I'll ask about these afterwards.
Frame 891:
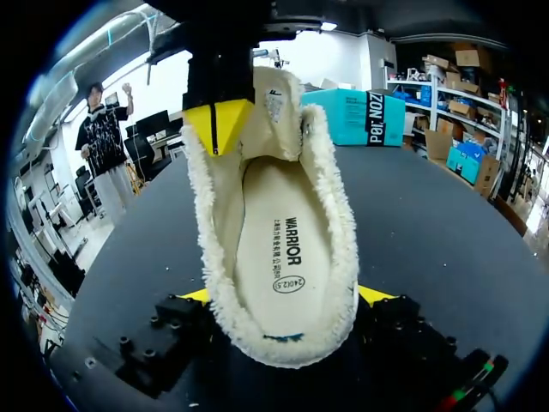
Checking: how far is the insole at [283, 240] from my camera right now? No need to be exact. 0.12 m.
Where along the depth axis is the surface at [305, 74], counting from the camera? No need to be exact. 2.41 m.
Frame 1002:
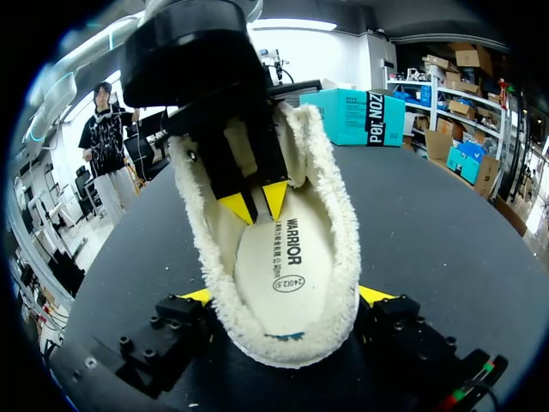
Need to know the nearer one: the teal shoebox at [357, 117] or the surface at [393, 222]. The surface at [393, 222].
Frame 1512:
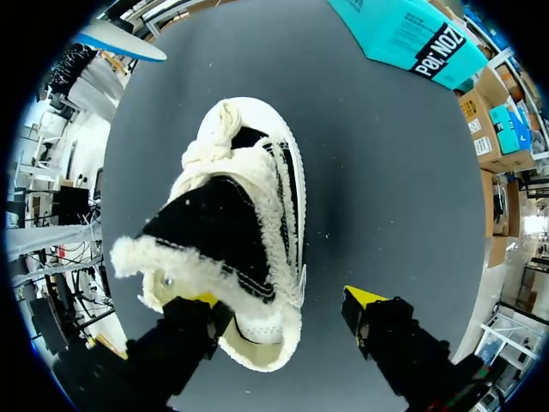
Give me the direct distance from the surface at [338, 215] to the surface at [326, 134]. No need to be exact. 0.09 m.
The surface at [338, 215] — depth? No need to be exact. 0.18 m.
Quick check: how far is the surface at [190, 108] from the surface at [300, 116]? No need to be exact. 0.15 m.
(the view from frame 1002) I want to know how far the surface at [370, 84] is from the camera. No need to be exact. 2.66 m.
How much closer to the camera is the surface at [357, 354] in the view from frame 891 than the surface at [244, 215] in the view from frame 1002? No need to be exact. 0.07 m.
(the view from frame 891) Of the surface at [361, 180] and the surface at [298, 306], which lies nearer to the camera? The surface at [298, 306].
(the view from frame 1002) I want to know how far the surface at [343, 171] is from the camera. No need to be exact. 0.27 m.
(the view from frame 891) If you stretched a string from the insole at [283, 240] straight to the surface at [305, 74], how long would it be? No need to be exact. 3.46 m.
